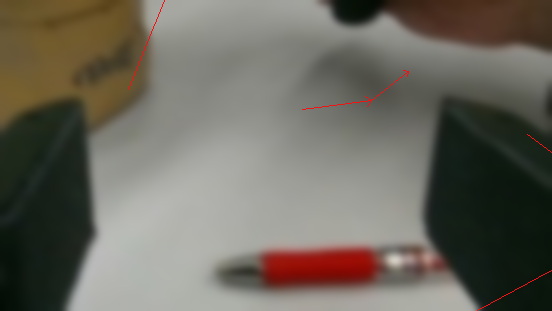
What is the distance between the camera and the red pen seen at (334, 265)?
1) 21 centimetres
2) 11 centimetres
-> 1
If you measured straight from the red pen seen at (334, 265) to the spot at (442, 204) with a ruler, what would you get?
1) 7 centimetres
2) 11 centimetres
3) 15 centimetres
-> 2
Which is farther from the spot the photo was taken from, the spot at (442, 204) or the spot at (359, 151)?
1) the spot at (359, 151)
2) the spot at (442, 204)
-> 1
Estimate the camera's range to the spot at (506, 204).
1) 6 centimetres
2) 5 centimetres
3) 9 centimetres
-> 3
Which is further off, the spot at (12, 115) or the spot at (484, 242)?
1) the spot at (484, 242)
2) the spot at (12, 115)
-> 2
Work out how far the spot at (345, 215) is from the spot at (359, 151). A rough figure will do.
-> 4 centimetres
